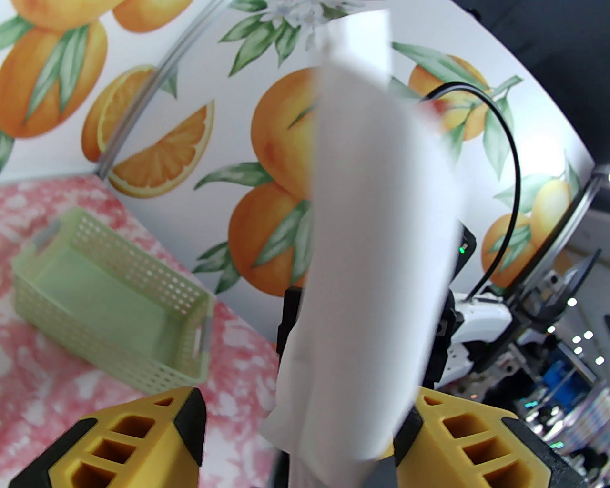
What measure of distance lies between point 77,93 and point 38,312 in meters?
0.459

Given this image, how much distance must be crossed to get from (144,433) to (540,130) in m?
0.872

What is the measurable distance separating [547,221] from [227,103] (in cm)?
83.2

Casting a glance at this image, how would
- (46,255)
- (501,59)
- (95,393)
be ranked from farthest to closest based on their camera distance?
(501,59)
(46,255)
(95,393)

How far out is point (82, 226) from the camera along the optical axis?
1.465 feet

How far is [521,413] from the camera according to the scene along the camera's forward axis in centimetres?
229.3

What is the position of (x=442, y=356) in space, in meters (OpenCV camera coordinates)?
(0.084, 0.064, 0.164)

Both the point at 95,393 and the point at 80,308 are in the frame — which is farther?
the point at 80,308

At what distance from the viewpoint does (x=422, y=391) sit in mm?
82

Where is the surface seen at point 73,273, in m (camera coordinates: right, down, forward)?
(-0.366, 0.046, 0.424)

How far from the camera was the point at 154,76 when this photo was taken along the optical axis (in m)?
0.653

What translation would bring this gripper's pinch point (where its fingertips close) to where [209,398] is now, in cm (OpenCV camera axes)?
(-13.3, 19.7, 36.1)

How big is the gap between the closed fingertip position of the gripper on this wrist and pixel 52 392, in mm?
356

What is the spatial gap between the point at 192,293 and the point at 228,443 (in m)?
0.263

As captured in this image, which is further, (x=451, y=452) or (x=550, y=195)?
(x=550, y=195)

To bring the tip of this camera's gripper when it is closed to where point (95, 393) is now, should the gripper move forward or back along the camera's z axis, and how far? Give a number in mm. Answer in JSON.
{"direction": "forward", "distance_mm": 218}

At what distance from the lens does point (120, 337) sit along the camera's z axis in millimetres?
414

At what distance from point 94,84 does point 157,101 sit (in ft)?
0.669

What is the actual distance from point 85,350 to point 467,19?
98.8 cm

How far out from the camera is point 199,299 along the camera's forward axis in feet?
1.770

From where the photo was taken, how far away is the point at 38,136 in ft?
1.488

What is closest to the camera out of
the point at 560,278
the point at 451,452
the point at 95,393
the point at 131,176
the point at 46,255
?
the point at 451,452

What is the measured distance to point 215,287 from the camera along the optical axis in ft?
2.528

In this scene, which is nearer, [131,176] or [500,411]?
[500,411]

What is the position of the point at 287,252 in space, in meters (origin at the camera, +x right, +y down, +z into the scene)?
(-0.022, 0.016, 0.725)

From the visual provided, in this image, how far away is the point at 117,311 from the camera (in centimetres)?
45.0

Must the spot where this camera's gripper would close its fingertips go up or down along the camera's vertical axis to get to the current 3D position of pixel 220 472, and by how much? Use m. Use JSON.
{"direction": "down", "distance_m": 0.265}
